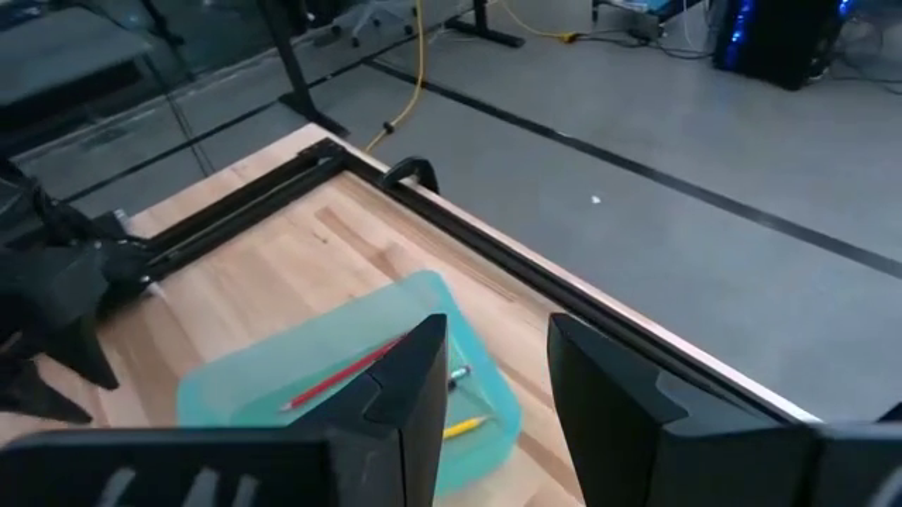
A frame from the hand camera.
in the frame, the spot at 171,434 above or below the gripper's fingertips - below
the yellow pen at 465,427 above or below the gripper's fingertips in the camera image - below
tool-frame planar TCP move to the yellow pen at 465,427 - left: 0.7 cm, down: 23.2 cm
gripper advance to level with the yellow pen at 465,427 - 23.2 cm
